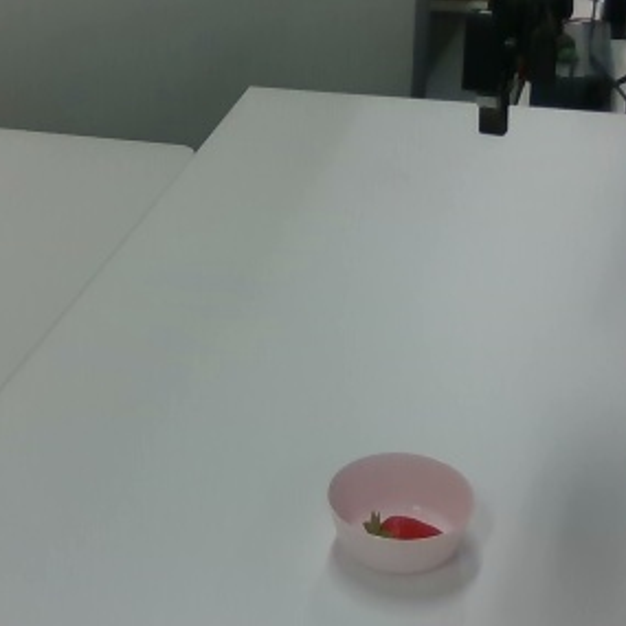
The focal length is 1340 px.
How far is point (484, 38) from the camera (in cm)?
97.0
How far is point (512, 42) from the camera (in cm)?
100.9
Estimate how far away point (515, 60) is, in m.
0.997
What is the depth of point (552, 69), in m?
1.078
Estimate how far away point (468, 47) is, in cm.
98.0
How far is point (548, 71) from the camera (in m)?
1.082
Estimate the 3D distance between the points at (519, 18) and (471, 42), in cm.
4.5
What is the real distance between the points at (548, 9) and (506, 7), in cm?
6.0
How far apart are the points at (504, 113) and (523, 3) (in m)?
0.080
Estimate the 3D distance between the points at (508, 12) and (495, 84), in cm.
5.2
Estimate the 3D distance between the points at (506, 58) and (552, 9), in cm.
6.1
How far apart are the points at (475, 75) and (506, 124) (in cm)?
5.0
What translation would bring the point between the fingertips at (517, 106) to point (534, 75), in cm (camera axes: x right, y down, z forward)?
2.1, -3.1, 2.4
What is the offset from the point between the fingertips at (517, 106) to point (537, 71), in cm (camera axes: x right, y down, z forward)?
2.1, -3.4, 2.1
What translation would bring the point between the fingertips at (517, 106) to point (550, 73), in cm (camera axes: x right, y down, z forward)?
3.1, -3.1, 1.5
